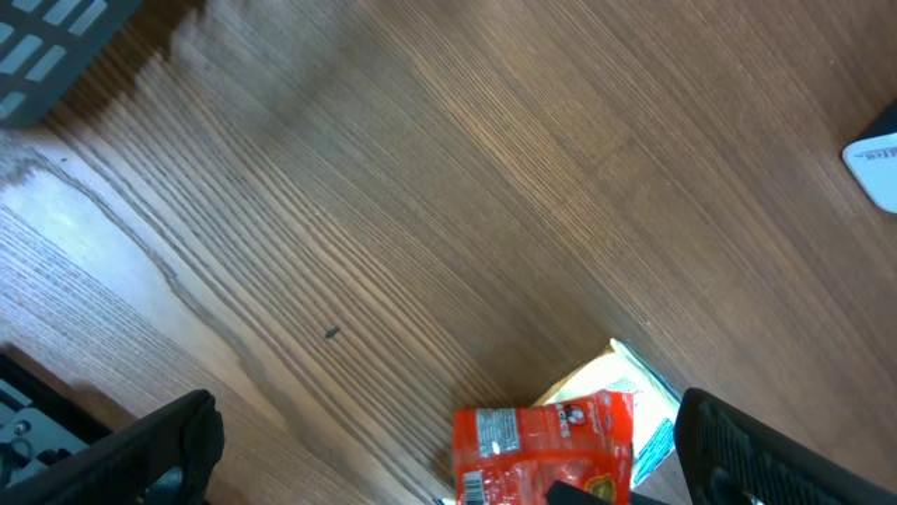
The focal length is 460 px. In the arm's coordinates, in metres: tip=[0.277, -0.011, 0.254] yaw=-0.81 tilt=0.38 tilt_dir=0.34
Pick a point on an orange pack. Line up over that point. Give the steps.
Orange pack: at (524, 448)
Going straight down, the gripper lands at: (393, 259)
Gap right in the picture ≈ 0.096 m
Gap up in the picture ≈ -0.140 m
Picture right, in the arm's axes = (cos(yaw), sin(yaw)) = (cos(-0.81), sin(-0.81)) = (0.689, -0.724)
Picture up, in the arm's axes = (-sin(yaw), cos(yaw)) = (0.724, 0.689)
Move = gap right × picture right + gap up × picture up = 0.096 × (0.689, -0.724) + (-0.140) × (0.724, 0.689) = (-0.035, -0.166) m
New position = tip + move = (0.277, -0.011) + (-0.035, -0.166) = (0.242, -0.177) m
Distance to move = √((-0.035)² + (-0.166)²) = 0.170 m
Lined up before moving (within 0.02 m)? 0.170 ≥ 0.02, so no
